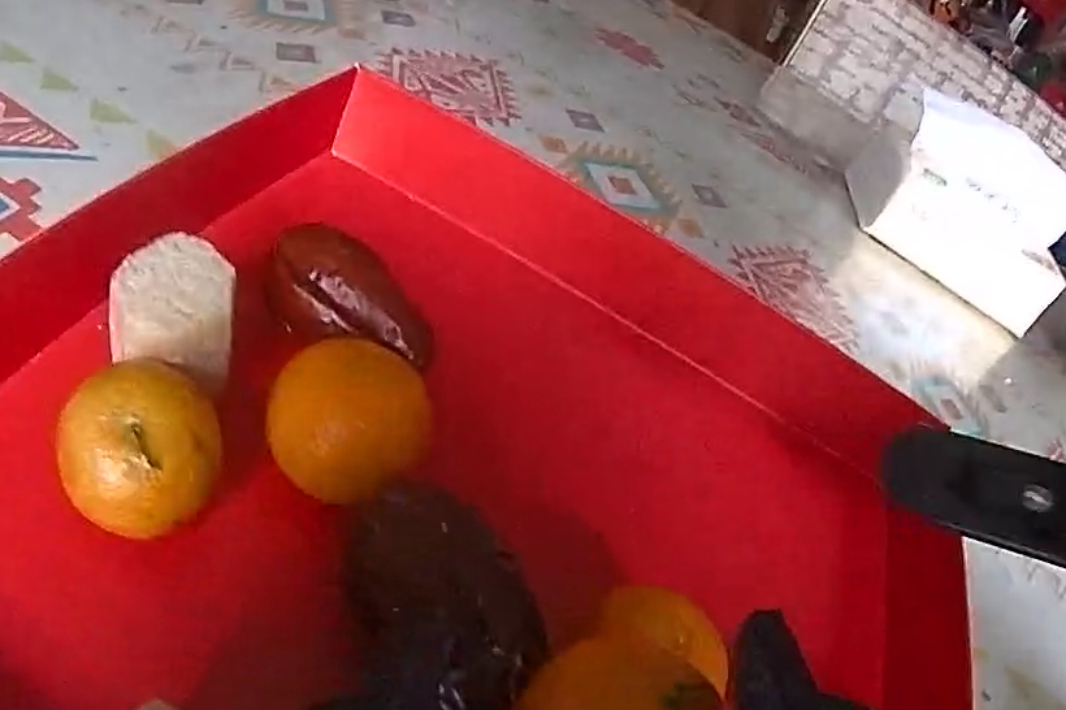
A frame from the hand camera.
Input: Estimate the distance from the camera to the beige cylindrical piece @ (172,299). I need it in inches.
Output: ~5.7 inches
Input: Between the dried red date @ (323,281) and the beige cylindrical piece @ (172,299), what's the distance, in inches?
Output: ~1.6 inches
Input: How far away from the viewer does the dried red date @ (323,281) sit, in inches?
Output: ~6.9 inches
